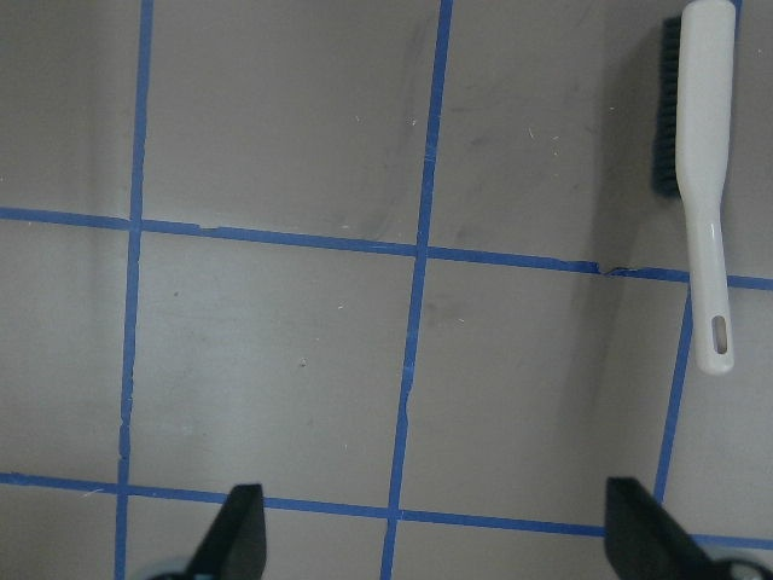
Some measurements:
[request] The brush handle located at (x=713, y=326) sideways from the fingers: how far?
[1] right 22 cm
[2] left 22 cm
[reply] 1
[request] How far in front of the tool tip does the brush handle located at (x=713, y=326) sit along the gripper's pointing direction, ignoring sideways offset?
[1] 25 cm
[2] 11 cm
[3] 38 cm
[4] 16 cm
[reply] 1
